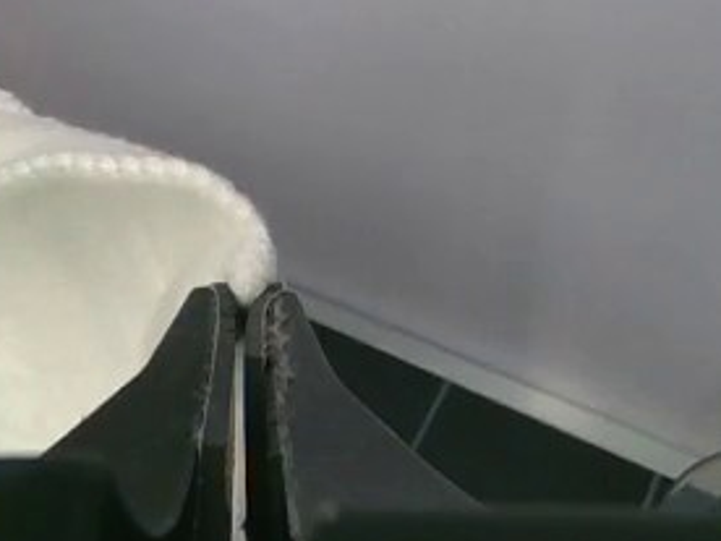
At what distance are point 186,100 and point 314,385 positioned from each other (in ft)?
1.191

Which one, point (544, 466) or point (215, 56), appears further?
point (544, 466)

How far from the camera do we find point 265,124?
437mm

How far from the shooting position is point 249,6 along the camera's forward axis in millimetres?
377

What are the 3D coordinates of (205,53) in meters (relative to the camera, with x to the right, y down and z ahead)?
(-0.064, -0.090, 0.415)

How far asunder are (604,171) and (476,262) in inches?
3.86

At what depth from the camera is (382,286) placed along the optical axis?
1.664 feet

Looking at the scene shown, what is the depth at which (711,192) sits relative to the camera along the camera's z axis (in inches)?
13.77

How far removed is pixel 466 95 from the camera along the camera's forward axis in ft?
1.193

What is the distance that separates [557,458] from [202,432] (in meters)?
0.423

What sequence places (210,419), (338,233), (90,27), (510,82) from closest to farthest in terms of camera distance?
(210,419) < (510,82) < (90,27) < (338,233)

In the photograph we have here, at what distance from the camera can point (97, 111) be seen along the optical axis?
49.7 cm

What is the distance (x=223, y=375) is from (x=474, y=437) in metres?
0.401

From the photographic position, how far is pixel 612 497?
48.5cm

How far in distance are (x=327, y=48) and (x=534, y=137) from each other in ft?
0.268

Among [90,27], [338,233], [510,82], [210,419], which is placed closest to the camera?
[210,419]

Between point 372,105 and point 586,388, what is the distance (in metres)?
0.188

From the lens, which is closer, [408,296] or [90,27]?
[90,27]

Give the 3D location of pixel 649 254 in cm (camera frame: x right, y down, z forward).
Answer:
(10.6, -0.6, 39.2)

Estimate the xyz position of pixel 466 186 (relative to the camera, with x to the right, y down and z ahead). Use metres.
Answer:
(0.041, -0.034, 0.409)

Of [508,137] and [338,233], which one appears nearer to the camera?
[508,137]

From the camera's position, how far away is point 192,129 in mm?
470

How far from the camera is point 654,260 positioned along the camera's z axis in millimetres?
393
